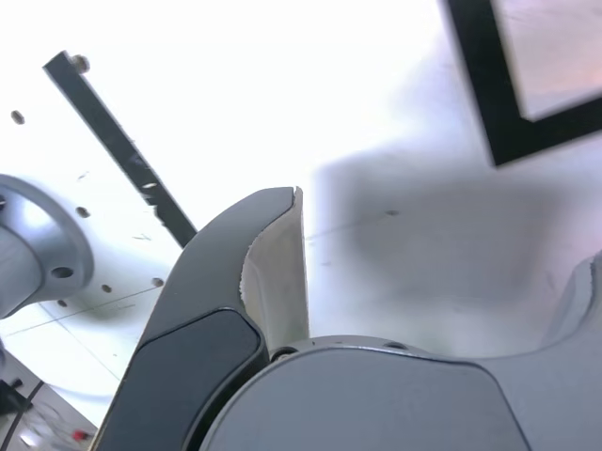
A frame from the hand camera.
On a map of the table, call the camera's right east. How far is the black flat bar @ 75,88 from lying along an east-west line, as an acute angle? ~60°
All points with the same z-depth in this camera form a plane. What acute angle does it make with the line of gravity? ~56°
